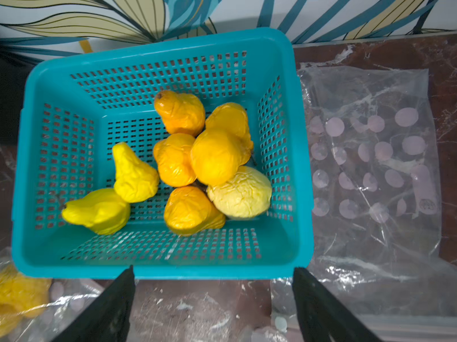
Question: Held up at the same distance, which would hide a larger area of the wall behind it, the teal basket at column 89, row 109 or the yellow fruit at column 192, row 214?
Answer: the teal basket

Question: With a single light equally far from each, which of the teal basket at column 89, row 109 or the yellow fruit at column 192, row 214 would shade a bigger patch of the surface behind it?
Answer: the teal basket

